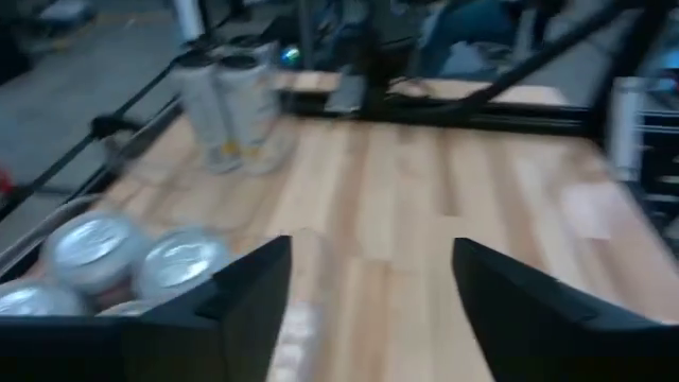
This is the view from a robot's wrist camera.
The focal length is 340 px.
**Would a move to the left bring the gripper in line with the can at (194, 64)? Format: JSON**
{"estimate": true}

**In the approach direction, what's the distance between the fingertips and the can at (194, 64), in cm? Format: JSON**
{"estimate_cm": 37}

